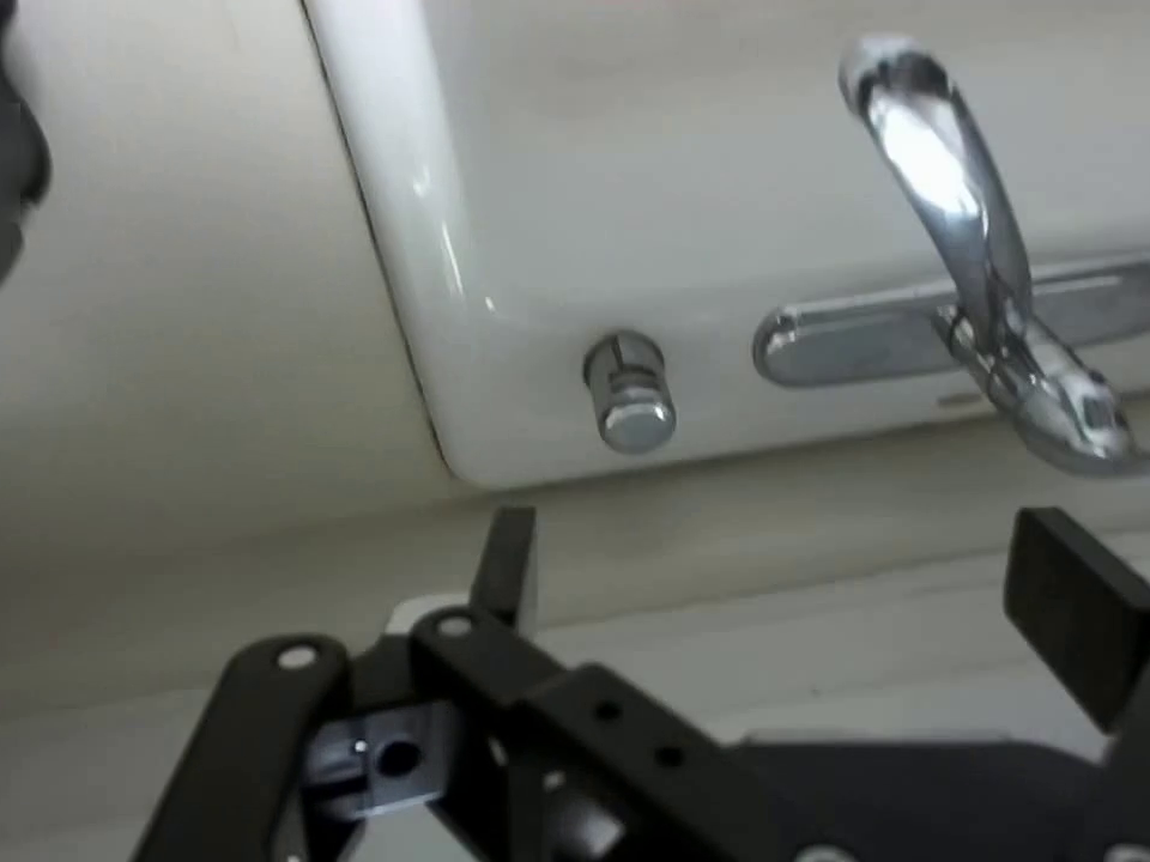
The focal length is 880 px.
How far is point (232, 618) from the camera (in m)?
0.50
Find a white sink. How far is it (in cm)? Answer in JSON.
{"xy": [677, 132], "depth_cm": 40.9}
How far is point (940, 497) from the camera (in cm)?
52.2
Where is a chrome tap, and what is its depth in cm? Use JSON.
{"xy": [990, 289], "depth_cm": 35.0}
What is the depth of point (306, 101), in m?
0.38
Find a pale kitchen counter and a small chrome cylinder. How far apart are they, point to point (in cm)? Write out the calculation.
Pale kitchen counter: at (198, 310), depth ≈ 43.6 cm
Small chrome cylinder: at (631, 394), depth ≈ 44.3 cm
Difference in the image plane ≈ 21.9 cm
Depth difference = 44.3 - 43.6 = 0.7 cm
Total distance = √(difference in the image plane² + depth difference²) = √(21.9² + 0.7²) = 21.9 cm
